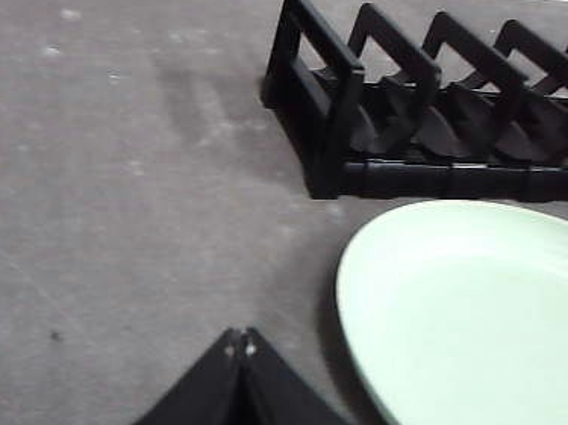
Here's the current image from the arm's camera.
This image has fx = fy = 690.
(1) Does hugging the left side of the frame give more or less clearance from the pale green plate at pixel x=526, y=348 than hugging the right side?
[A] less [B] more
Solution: [B] more
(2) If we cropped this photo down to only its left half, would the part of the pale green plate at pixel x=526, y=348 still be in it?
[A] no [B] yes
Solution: [A] no
